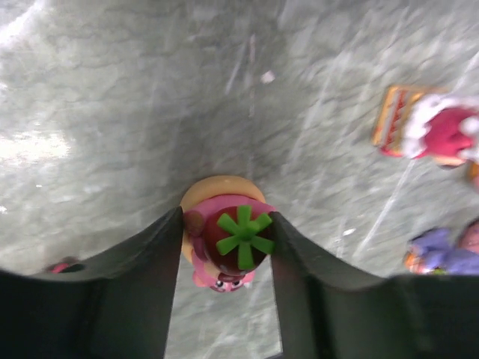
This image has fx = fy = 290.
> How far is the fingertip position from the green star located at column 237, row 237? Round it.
3 cm.
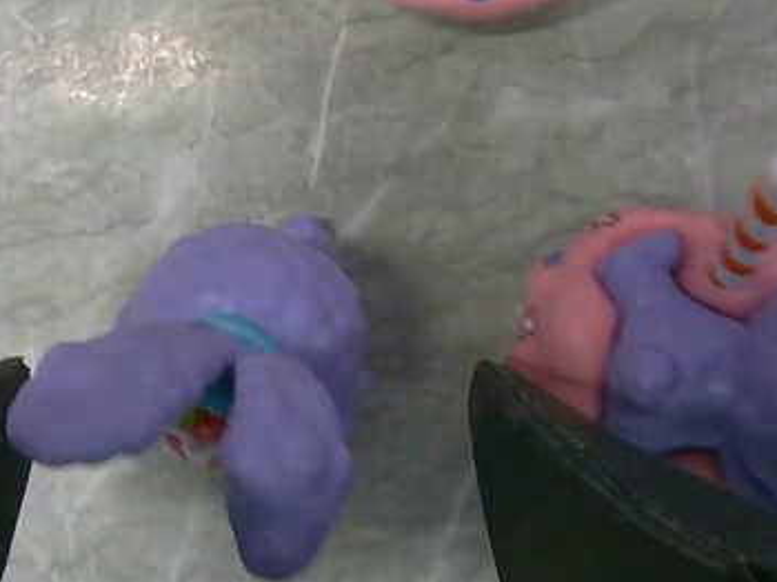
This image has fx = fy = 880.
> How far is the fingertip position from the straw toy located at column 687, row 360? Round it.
7 cm.
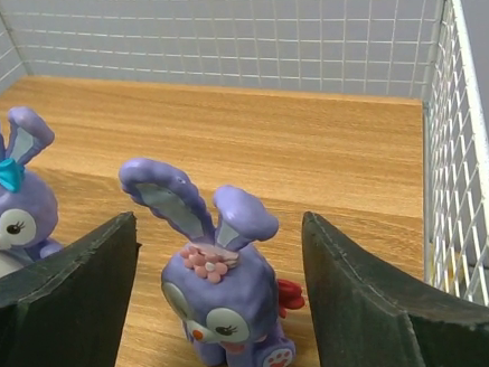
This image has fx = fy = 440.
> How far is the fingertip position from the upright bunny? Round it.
3 cm.
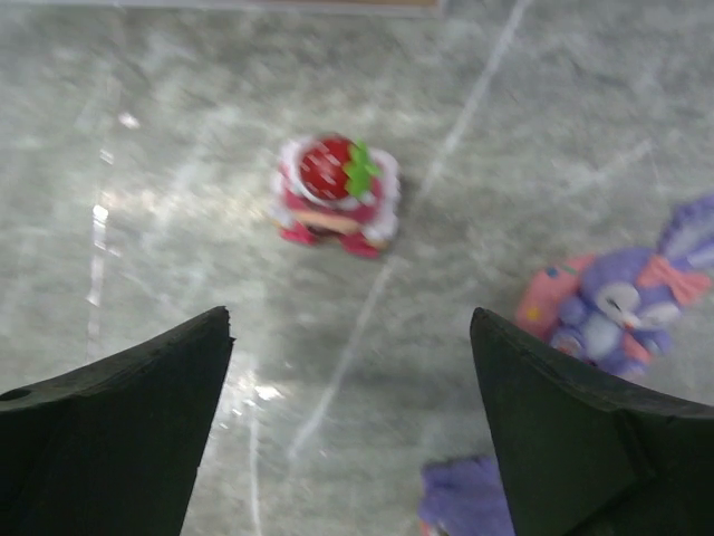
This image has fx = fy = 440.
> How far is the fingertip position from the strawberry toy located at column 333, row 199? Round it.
4 cm.
